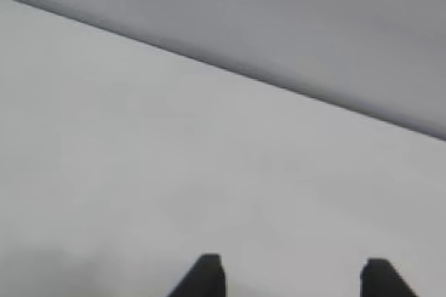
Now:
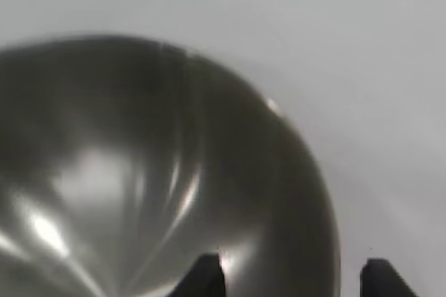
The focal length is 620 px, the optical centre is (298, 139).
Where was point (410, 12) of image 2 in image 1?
[442, 229]
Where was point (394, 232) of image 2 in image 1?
out of view
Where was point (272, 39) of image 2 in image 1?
[291, 259]
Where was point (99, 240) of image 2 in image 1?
out of view
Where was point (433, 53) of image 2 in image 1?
out of view
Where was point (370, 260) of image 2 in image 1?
on the gripper
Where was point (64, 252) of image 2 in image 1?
out of view
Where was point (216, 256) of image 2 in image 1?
on the gripper
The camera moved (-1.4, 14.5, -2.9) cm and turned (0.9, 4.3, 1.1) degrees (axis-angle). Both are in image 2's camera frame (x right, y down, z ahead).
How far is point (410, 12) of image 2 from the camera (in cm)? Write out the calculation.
Same point in image 1: (442, 229)
Lens distortion: small
Without the rotation = (442, 229) rotated by (-0.9, -4.3, -1.1) degrees = (396, 235)
Shift in y = 235 - 12 = 223 px
Pixels from centre = 235 - 139 = 96 px
Depth = (focal length · move down - pixels from centre · move ahead) / shift = (620 · 14.5 - 96 · (-2.9)) / 223 = (8990 - (-278.4)) / 223 = 9268.4 / 223 = 41.6 cm
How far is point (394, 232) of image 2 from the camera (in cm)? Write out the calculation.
Same point in image 1: out of view, so can't triangulate
Depth ≈ 33.3 cm
